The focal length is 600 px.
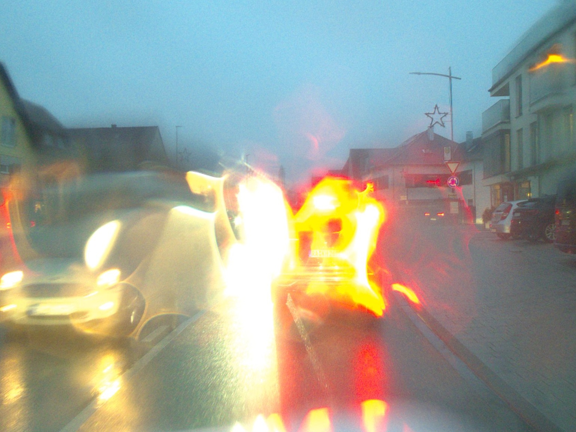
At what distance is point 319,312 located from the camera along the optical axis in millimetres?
9068

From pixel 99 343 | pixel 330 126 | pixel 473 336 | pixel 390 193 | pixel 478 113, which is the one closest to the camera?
pixel 473 336

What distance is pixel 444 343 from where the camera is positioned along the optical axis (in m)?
7.11

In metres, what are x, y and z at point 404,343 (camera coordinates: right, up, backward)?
(1.35, -1.42, -7.03)

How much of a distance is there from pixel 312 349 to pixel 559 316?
3.49 metres

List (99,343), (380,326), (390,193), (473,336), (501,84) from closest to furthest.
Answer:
(473,336) < (99,343) < (380,326) < (501,84) < (390,193)

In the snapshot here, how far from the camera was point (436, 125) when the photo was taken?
3262cm

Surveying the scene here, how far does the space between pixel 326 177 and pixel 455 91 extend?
25058 millimetres

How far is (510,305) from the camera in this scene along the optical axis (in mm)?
9365

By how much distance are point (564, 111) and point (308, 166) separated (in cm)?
2465

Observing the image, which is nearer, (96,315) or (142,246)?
(96,315)

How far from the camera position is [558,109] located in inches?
1178

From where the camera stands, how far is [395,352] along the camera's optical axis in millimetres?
6573

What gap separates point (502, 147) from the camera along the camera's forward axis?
38245mm

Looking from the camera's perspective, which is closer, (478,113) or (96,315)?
(96,315)

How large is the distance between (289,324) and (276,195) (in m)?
1.91

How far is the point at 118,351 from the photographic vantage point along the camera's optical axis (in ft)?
26.1

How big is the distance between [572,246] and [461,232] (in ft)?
62.2

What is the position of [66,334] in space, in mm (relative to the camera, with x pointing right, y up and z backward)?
(-2853, -1464, -7839)

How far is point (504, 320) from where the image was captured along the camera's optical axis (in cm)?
830

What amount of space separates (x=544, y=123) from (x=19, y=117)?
3948cm

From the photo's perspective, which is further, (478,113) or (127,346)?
(478,113)

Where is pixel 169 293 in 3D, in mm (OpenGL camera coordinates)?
(-2094, -1300, -10703)
